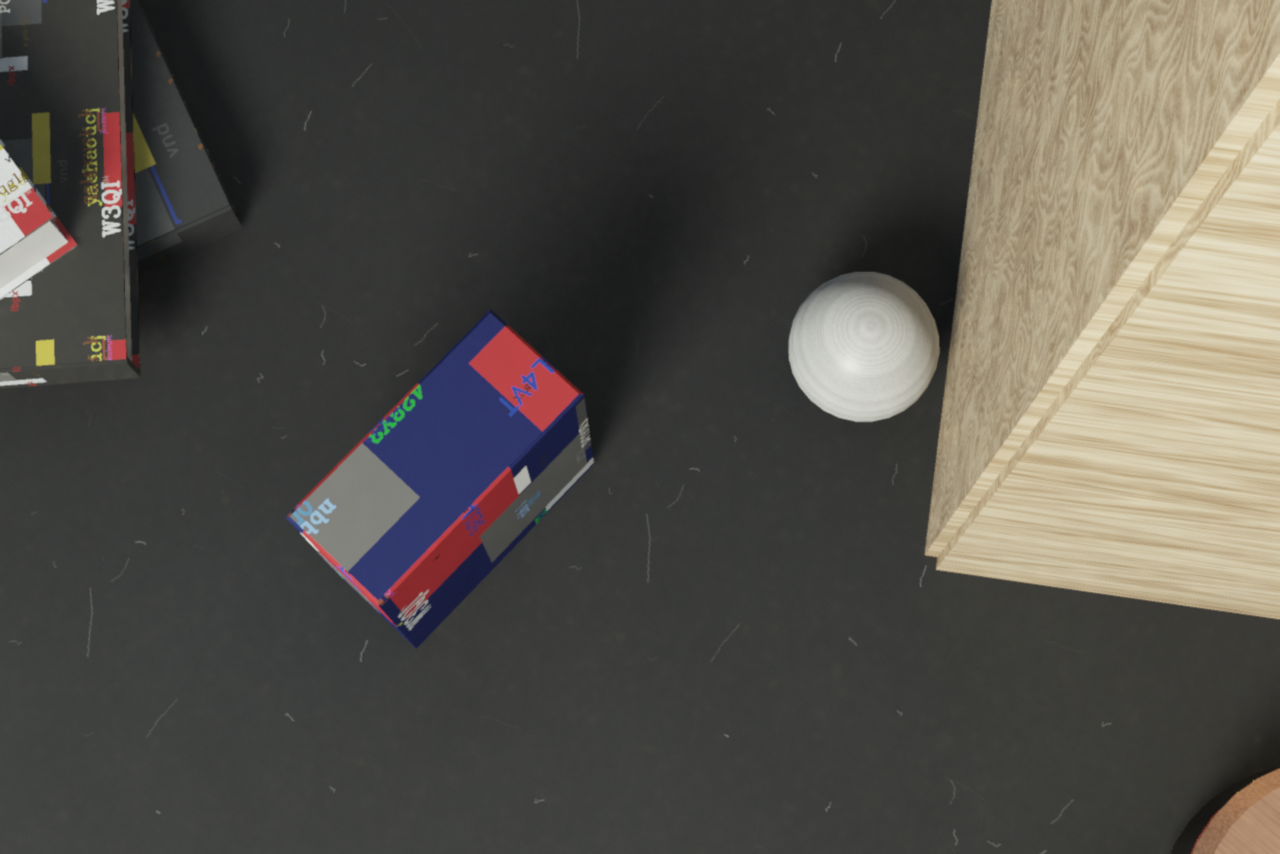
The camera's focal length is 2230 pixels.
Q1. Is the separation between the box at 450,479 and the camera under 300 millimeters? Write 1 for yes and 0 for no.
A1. 0

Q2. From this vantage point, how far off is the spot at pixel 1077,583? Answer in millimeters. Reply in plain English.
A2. Close to 587 millimeters.

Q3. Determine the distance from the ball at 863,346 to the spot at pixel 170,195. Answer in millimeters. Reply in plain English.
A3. Roughly 192 millimeters.

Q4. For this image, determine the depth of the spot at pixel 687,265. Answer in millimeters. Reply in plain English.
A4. It's 618 millimeters away.

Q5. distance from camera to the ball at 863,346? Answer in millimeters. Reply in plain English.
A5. Around 572 millimeters.

